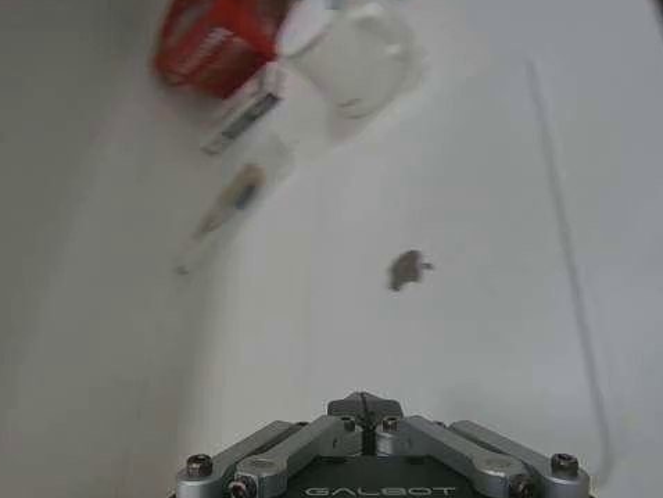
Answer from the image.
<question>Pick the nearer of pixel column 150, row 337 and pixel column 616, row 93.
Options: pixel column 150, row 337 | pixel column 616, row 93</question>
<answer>pixel column 616, row 93</answer>
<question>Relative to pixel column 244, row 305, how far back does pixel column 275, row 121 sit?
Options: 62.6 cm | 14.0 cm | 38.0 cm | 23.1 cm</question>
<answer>14.0 cm</answer>
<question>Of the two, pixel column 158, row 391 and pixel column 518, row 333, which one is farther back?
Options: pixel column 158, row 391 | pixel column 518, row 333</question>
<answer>pixel column 158, row 391</answer>
